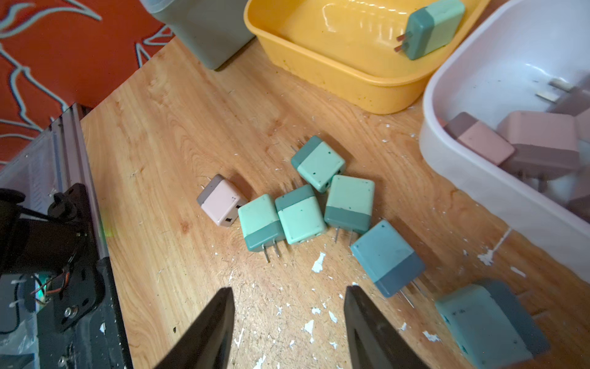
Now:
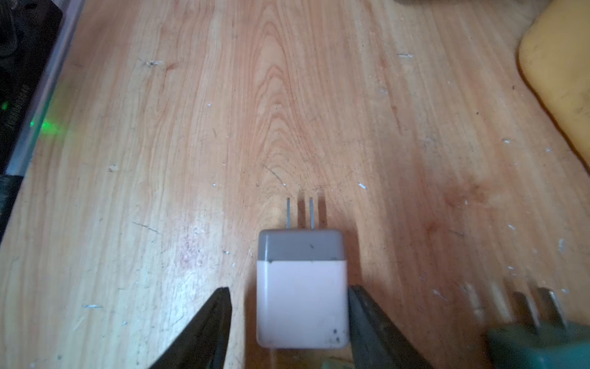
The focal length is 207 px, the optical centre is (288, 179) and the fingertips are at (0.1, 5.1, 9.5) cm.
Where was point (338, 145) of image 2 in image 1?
[221, 146]
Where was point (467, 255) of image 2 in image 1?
[282, 148]
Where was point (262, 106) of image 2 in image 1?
[185, 155]
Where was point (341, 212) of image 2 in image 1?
[232, 169]
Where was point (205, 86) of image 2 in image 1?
[159, 165]
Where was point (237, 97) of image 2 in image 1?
[174, 159]
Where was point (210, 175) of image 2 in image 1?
[178, 195]
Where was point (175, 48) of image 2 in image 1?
[139, 160]
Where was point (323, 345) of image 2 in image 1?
[230, 205]
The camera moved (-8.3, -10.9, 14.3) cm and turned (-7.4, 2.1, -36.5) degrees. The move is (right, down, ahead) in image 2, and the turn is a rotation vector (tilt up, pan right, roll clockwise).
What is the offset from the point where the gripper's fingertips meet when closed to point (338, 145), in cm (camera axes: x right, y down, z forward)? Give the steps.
In image 1: (221, 146)
Lens distortion: small
Corrected for the turn = (221, 146) rotated by (7.4, -2.1, 36.5) degrees = (253, 81)
Parallax in x = 253 - 338 = -85 px
Pixels from centre = 253 - 288 = -35 px
Depth = (focal length × move right - pixels from centre × move ahead) / parallax = (207 × (-8.3) - (-35) × 14.3) / (-85) = (-1718.1 - (-500.5)) / (-85) = -1217.6 / (-85) = 14.3 cm
Right of the camera ≈ 3.5 cm
Down from the camera ≈ -2.2 cm
Offset = (right, down, depth) - fingertips = (3.5, -2.2, 14.3) - (0.1, 5.1, 9.5) = (3.4, -7.3, 4.8) cm
If I closed now, would that point be between the fingertips? no
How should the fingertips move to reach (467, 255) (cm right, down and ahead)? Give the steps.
In image 1: (282, 148)
Lens distortion: small
Corrected for the turn = (282, 148) rotated by (7.4, -2.1, 36.5) degrees = (303, 122)
Parallax in x = 303 - 467 = -164 px
Pixels from centre = 303 - 288 = 15 px
Depth = (focal length × move right - pixels from centre × move ahead) / parallax = (207 × (-8.3) - 15 × 14.3) / (-164) = (-1718.1 - 214.5) / (-164) = -1932.6 / (-164) = 11.8 cm
Right of the camera ≈ 10.2 cm
Down from the camera ≈ 4.1 cm
Offset = (right, down, depth) - fingertips = (10.2, 4.1, 11.8) - (0.1, 5.1, 9.5) = (10.1, -1.0, 2.3) cm
If I closed now, would that point be between the fingertips? no
